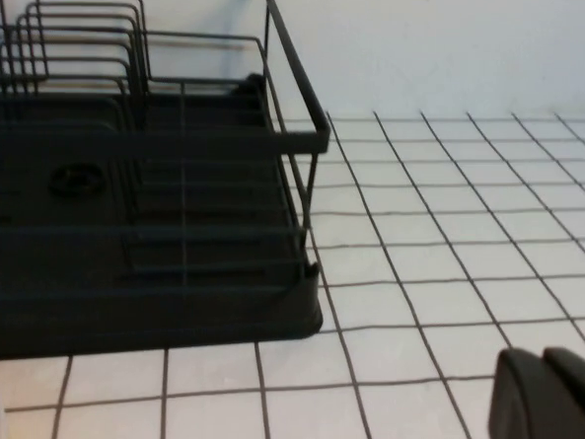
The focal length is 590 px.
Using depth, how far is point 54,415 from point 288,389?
~108 millimeters.
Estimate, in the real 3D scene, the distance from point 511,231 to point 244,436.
~265 millimeters.
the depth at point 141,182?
~394 millimeters.
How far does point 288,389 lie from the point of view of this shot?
~297 millimeters.
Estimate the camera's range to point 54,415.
~268 millimeters.
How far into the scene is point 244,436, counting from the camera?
~272 millimeters.
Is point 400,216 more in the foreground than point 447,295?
No.
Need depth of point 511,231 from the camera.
~441 millimeters.
